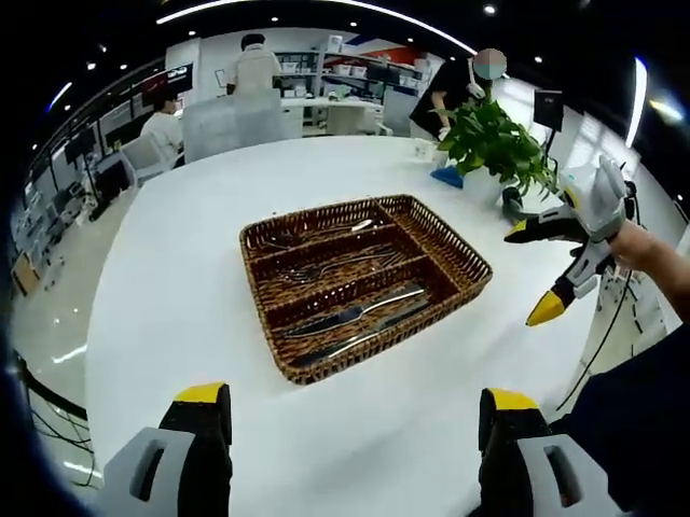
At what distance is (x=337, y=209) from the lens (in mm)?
398

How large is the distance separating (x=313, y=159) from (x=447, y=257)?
0.535 m

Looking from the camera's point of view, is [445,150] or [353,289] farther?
[445,150]

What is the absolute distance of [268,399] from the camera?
21.7cm

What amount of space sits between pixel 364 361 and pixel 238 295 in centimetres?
20.1

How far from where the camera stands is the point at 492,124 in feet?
1.411

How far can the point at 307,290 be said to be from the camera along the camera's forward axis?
317mm

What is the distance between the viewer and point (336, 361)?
222 mm

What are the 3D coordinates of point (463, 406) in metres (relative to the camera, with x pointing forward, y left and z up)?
(0.233, -0.133, -0.162)

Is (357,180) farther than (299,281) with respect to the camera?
Yes

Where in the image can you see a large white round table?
(162, 280)

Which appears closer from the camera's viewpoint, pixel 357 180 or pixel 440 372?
pixel 440 372

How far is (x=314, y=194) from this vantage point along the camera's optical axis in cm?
50.2

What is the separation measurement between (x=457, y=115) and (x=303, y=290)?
0.622m

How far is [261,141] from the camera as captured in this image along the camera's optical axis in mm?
791

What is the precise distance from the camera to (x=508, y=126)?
0.406 m

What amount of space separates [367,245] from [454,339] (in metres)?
0.208

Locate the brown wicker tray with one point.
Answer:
(453, 250)

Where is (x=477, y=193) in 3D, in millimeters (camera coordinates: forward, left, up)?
(598, -368, 264)
